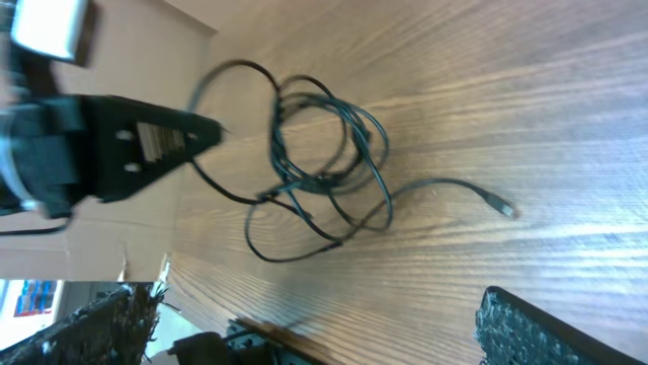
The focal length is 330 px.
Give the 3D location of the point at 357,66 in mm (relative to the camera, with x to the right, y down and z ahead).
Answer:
(57, -179, 513)

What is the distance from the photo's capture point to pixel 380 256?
418 mm

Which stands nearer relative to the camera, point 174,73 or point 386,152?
point 386,152

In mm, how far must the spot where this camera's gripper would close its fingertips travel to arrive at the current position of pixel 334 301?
389

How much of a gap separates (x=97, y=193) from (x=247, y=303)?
1.518 feet

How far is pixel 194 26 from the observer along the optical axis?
40.04 inches

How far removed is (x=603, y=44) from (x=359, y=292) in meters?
0.36

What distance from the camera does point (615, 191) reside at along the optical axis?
0.870 feet

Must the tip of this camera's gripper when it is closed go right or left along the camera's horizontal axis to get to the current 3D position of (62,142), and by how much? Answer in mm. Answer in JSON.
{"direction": "left", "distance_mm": 140}

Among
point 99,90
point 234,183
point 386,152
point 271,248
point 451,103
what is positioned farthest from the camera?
point 99,90

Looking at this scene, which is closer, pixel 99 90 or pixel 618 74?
pixel 618 74

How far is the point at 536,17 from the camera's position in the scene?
0.33 meters

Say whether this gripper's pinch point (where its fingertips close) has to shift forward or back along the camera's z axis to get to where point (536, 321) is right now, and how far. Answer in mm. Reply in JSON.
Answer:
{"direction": "back", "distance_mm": 24}

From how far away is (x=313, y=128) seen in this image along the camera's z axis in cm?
56.5

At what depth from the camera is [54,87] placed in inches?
8.61

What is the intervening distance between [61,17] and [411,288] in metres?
0.39

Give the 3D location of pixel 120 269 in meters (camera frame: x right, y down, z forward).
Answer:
(-0.534, 0.235, 0.869)

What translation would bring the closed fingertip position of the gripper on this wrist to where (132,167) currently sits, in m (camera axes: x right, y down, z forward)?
(-0.122, -0.043, 0.116)

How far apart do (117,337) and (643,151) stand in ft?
1.17

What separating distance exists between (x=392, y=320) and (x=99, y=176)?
0.34 metres

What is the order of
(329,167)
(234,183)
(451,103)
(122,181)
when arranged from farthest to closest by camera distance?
1. (234,183)
2. (329,167)
3. (451,103)
4. (122,181)

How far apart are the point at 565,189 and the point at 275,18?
26.27 inches

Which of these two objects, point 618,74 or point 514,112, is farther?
point 514,112

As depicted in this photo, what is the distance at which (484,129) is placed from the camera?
0.35 meters

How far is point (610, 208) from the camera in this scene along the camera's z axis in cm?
26.5

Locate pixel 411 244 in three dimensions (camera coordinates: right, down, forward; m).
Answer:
(0.107, 0.076, 0.390)

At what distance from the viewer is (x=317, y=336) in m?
0.47
